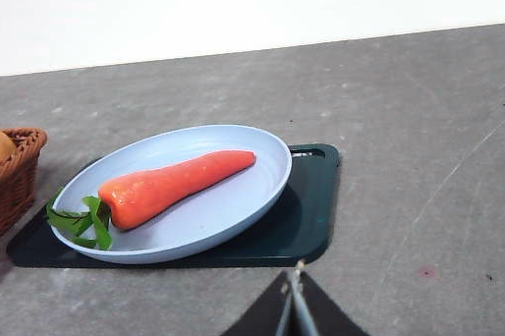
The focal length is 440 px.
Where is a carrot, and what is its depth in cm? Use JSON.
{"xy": [138, 196], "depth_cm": 34.2}
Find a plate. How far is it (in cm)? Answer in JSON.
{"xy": [216, 213], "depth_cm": 36.0}
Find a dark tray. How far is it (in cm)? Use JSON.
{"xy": [292, 233], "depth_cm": 33.0}
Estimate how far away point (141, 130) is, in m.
0.547
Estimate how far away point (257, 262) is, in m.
0.313
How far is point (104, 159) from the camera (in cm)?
41.7
